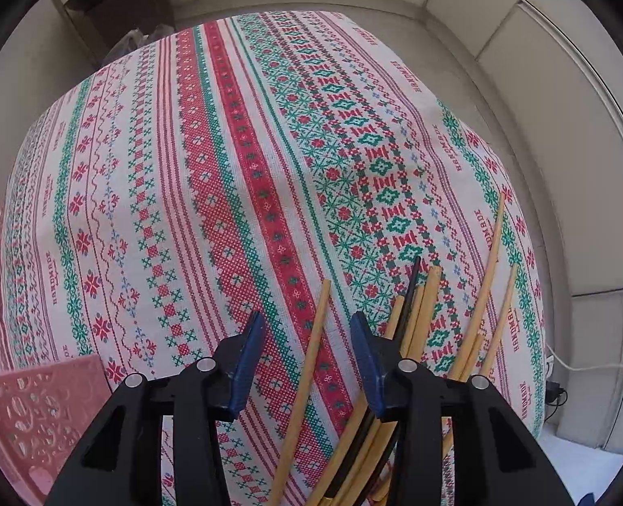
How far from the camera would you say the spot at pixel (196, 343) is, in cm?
roughly 11.5 cm
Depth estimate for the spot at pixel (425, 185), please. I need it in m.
roughly 0.145 m
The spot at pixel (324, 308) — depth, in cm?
roughly 12.3 cm
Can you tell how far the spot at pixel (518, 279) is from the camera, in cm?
roughly 14.2 cm
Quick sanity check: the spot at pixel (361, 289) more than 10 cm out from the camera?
yes
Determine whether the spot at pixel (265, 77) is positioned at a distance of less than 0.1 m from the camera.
no
